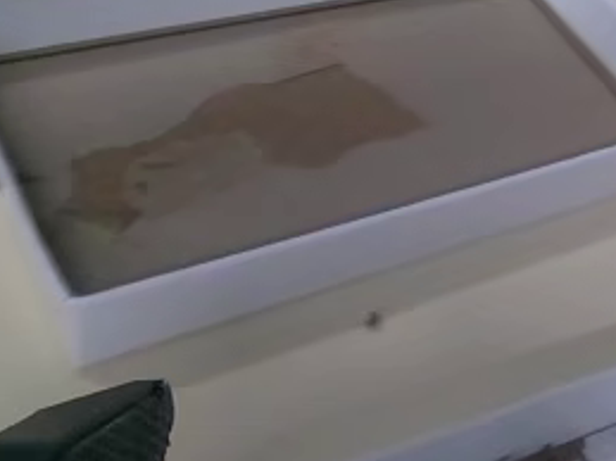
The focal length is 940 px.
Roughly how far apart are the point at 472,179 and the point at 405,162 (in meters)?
0.019

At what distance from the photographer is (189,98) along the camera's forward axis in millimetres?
266

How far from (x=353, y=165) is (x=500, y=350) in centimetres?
6.7

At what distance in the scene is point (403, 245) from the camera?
0.235 meters

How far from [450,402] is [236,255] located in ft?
0.192

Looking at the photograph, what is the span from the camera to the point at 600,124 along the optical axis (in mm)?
290

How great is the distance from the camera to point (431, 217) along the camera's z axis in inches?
9.16

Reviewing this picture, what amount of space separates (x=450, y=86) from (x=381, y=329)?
0.322 feet

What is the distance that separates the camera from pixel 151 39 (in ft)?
0.914

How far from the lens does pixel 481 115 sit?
28.3 cm

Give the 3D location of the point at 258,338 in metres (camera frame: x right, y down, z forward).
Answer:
(-0.011, 0.025, 0.216)

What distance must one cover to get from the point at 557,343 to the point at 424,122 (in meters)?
0.081

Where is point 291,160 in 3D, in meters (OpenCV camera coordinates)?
(-0.004, -0.018, 0.256)

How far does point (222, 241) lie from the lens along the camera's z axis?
0.233 metres

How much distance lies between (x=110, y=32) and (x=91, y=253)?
3.17 inches

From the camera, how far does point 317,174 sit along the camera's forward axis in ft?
0.834

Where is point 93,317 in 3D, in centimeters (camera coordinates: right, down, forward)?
(-4.4, 1.8, 19.8)

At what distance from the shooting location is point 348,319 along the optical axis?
0.224 meters
